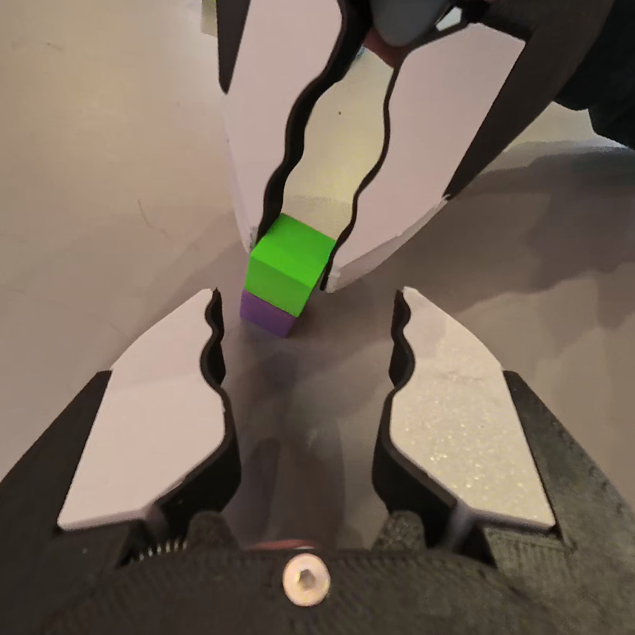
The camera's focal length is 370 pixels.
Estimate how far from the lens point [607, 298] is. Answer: 248 millimeters
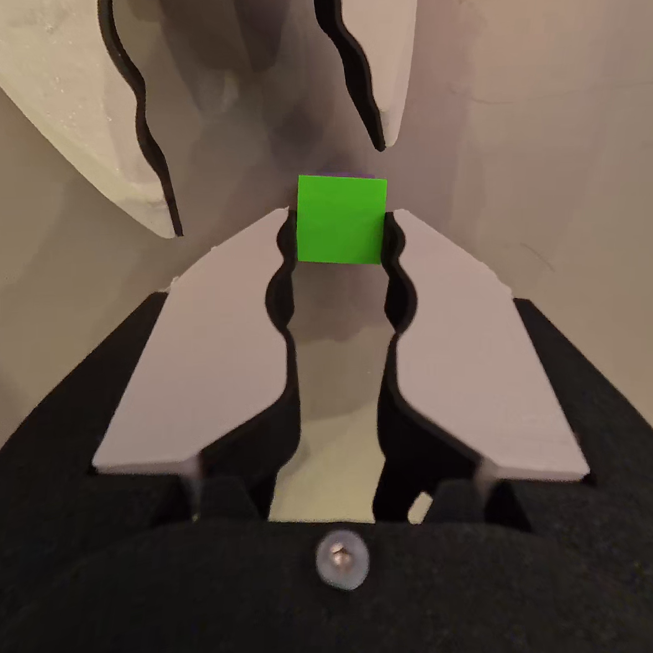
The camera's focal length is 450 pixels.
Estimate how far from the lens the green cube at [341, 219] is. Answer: 125 millimeters
